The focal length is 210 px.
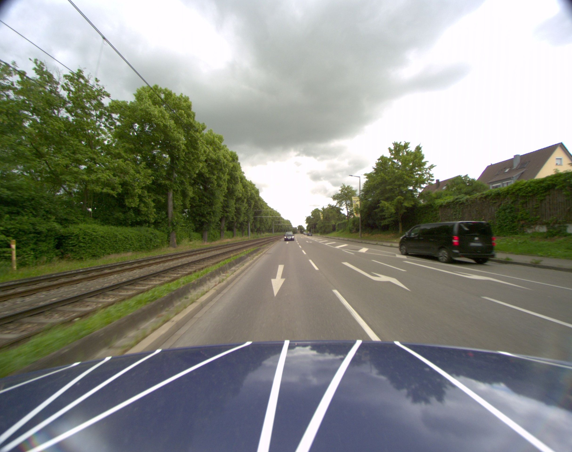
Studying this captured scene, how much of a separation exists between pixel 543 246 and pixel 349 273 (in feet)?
38.9

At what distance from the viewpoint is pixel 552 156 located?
1274 inches

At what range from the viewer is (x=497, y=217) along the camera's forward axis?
49.9 ft

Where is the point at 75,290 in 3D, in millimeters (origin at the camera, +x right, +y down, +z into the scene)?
(-7094, 2178, 7169)

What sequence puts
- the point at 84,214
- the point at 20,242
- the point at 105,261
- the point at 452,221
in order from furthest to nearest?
1. the point at 452,221
2. the point at 84,214
3. the point at 105,261
4. the point at 20,242

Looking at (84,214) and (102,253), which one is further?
(84,214)

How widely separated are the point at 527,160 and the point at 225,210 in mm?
51012

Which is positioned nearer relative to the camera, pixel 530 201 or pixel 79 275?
pixel 79 275

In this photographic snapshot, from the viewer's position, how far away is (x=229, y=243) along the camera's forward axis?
32.8 m

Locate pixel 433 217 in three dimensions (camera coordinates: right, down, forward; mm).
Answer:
(16419, -885, 23691)

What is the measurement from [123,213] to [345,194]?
4372cm

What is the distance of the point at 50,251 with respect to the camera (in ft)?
39.1

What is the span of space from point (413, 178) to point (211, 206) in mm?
27151

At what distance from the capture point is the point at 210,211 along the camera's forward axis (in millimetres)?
27852

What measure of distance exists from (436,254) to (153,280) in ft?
41.3

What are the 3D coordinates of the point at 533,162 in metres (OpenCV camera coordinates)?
(39.31, -10.06, 34.11)

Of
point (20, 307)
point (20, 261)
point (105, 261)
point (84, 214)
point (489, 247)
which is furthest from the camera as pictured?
point (84, 214)

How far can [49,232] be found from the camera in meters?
11.7

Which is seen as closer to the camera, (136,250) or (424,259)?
(424,259)

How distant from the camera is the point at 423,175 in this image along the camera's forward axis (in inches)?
978

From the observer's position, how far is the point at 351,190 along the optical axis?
168 ft

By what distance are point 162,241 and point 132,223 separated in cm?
270

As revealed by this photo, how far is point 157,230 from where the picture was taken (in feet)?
68.3
